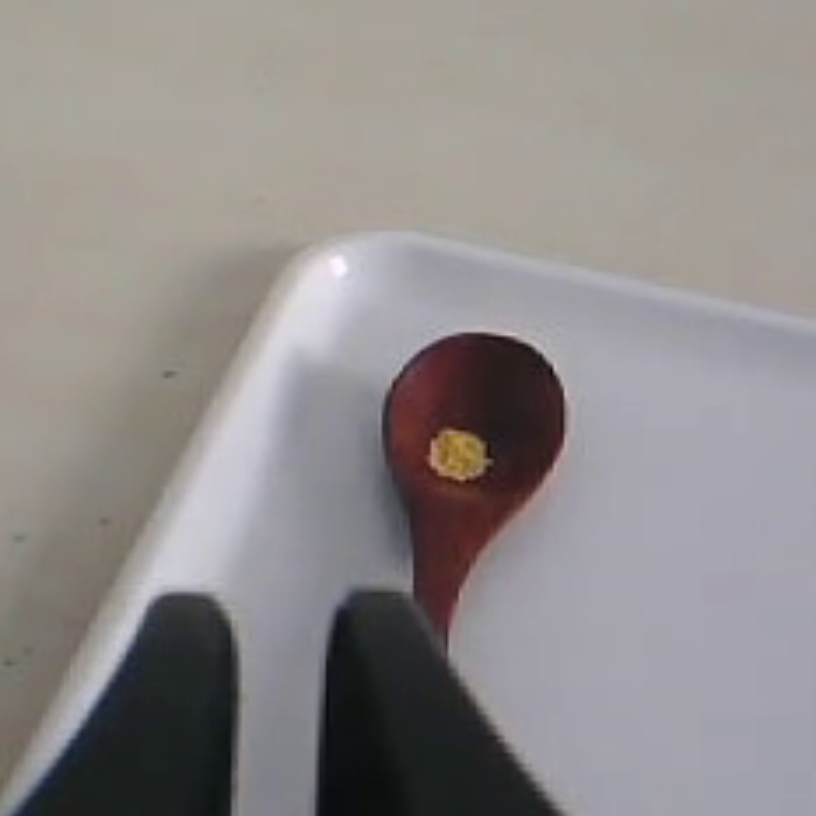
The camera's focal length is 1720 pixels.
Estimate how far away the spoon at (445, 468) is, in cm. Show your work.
Real size ≈ 3.6 cm
Edges: (383, 431), (515, 511)
Size in pixels = sqrt((515 - 383)^2 + (511 - 431)^2) = 154 px
Depth = focal length * real size / size in pixels = 1720 * 3.6 / 154 = 40.2 cm
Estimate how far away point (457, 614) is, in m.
0.364
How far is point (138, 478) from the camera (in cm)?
39.2
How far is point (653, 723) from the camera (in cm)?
34.4
